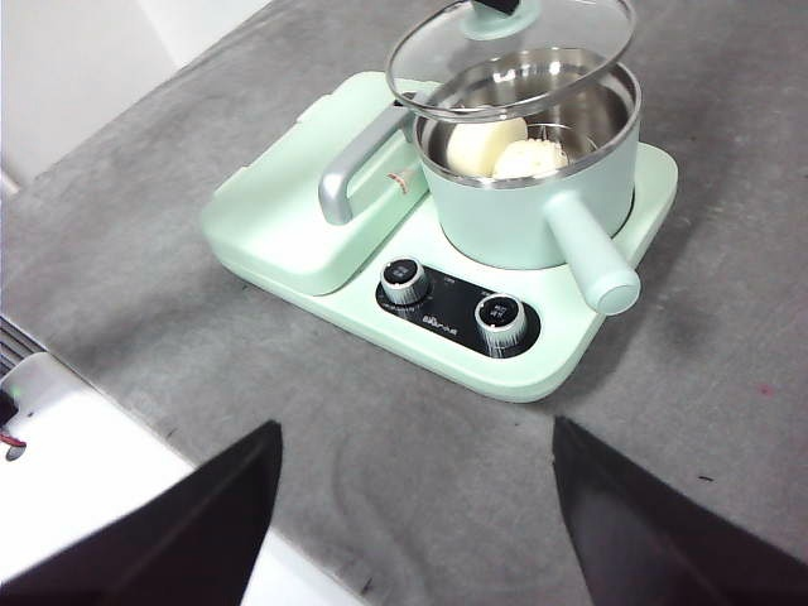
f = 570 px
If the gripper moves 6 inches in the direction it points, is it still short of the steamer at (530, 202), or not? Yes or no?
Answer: Yes.
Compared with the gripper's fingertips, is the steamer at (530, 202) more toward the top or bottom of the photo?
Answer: Top.
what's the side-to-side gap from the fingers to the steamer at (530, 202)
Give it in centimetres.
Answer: Right 7.5 centimetres.
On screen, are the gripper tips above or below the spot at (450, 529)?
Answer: Above.
